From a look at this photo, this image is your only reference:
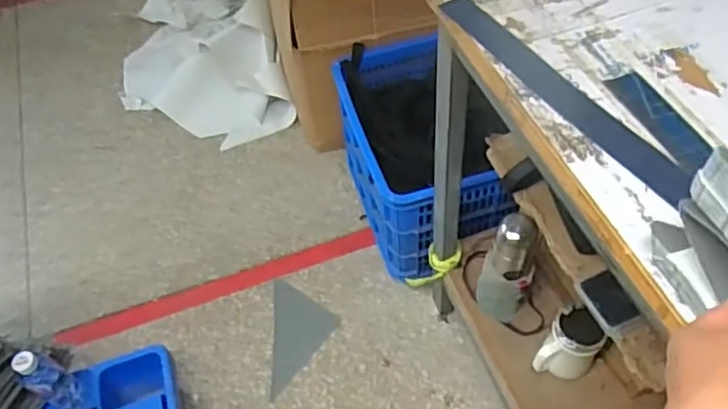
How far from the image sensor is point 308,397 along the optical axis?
47.30 inches

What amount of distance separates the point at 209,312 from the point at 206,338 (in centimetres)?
6.2

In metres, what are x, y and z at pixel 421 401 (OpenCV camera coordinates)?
(0.109, 0.374, 1.174)

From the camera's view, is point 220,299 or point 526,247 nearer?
point 526,247

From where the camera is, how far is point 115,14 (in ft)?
6.317

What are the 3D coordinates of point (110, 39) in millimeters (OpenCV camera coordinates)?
(-768, -498, 1869)

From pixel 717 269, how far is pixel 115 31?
1864 millimetres

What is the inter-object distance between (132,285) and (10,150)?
556mm

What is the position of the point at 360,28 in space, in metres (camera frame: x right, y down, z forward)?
(-0.006, -0.365, 1.284)

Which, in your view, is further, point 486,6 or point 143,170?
point 143,170

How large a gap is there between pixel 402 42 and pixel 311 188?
416 millimetres

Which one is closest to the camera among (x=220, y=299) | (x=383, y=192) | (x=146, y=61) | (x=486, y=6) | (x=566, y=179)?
(x=566, y=179)

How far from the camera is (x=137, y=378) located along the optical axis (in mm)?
1098

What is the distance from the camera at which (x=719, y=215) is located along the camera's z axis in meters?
0.400

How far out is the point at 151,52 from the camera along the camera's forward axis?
175.5 cm

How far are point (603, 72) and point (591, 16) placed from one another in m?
0.087

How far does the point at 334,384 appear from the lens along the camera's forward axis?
3.967ft

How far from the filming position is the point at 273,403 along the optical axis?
1.202 metres

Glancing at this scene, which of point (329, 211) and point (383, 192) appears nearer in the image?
point (383, 192)

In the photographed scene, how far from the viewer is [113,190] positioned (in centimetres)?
151.7

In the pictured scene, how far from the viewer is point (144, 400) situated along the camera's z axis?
3.582ft

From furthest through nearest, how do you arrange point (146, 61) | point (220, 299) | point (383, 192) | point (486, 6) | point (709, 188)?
1. point (146, 61)
2. point (220, 299)
3. point (383, 192)
4. point (486, 6)
5. point (709, 188)

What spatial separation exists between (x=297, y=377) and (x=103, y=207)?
0.656 meters
